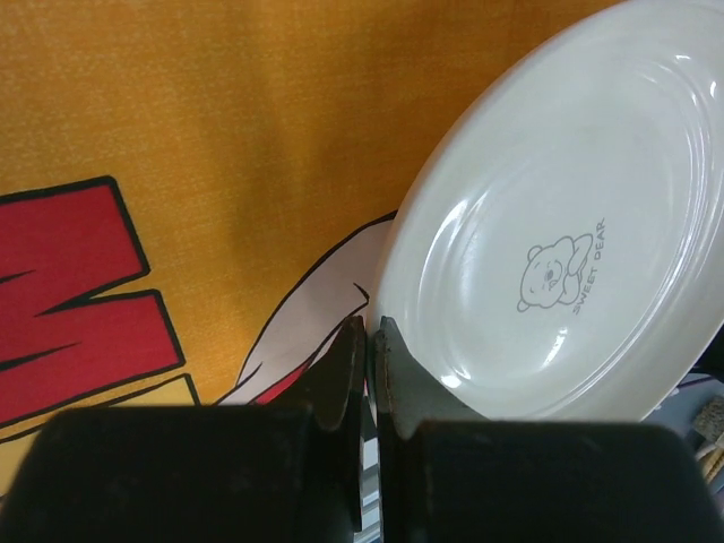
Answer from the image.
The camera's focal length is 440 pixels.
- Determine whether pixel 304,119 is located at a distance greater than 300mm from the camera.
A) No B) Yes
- A
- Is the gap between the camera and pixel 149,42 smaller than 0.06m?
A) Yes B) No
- B
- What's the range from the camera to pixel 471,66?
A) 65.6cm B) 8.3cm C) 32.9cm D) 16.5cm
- D
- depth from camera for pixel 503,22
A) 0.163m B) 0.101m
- A
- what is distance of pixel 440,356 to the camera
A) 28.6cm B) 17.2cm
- B
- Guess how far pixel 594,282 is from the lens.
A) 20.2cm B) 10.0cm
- A
